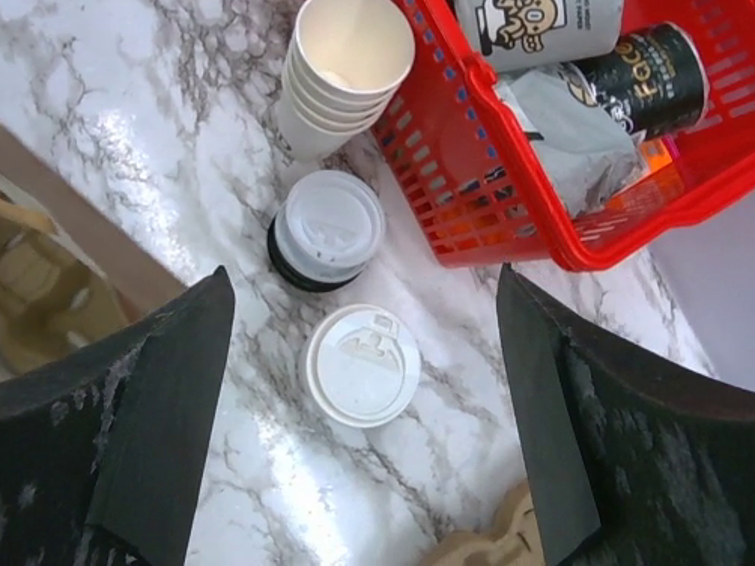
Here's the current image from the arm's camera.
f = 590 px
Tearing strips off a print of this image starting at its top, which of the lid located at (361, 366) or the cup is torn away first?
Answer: the cup
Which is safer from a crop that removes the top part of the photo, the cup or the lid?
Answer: the lid
